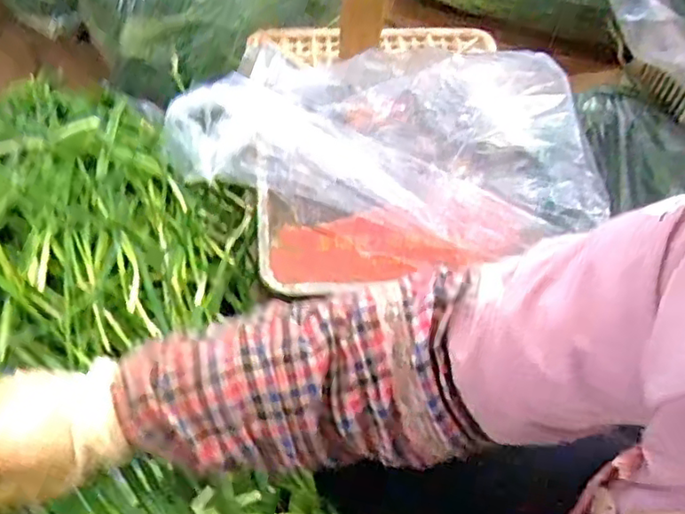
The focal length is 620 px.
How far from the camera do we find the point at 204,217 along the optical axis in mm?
795

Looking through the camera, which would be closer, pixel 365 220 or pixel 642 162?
pixel 365 220

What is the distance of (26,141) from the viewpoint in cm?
78.3

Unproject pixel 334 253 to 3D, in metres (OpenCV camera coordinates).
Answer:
(-0.010, -0.003, 0.684)

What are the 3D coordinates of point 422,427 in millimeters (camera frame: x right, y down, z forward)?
(45, 96, 346)

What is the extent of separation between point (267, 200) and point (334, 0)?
23.96 inches

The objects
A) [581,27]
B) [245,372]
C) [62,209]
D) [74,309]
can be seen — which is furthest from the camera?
[581,27]

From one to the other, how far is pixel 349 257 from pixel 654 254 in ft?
1.437

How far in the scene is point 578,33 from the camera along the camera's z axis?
122.3cm

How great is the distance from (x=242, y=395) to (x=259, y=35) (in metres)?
0.827

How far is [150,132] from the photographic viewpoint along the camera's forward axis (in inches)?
36.01

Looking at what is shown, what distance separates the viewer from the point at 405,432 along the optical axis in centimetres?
35.1

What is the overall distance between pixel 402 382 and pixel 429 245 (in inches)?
13.87

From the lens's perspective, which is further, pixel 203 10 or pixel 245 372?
pixel 203 10

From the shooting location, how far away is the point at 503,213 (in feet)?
2.028

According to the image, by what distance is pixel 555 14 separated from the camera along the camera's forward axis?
1.167m

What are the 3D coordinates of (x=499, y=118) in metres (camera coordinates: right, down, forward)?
(0.162, -0.142, 0.664)

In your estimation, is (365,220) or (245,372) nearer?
(245,372)

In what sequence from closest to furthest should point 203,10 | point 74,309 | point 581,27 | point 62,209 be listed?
point 74,309 → point 62,209 → point 203,10 → point 581,27

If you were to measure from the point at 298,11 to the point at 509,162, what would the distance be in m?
0.658

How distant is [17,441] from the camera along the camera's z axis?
1.049 ft

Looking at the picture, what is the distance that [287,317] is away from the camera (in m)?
0.365

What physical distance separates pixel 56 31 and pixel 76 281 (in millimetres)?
764
